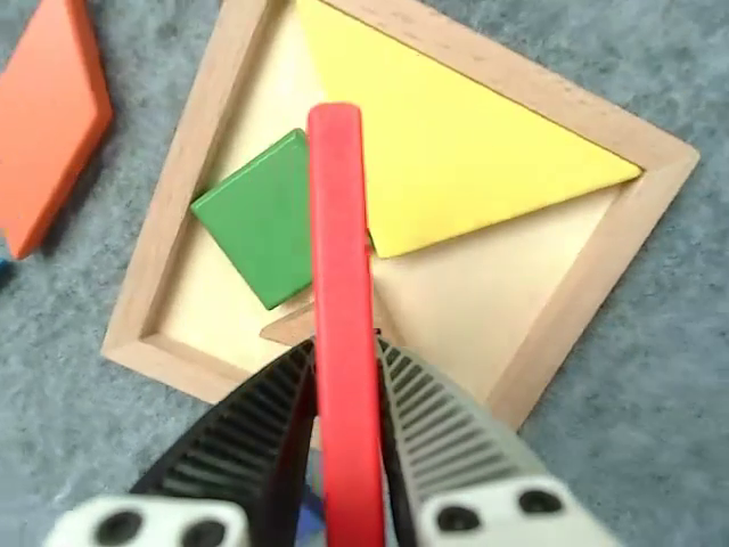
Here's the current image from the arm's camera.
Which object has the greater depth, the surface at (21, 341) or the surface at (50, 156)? The surface at (21, 341).
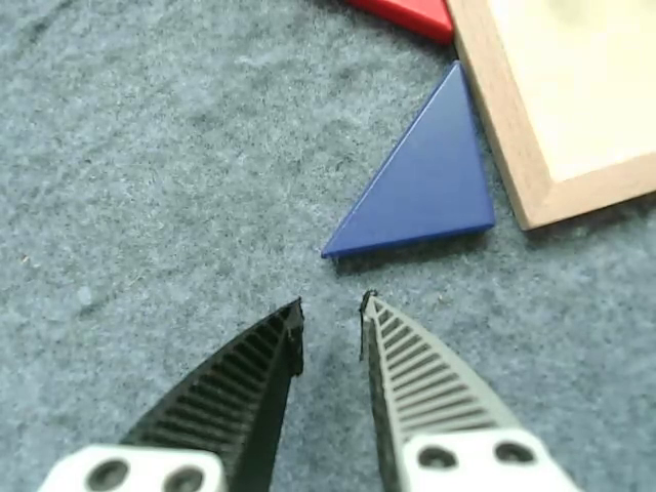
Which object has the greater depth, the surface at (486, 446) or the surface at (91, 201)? The surface at (91, 201).
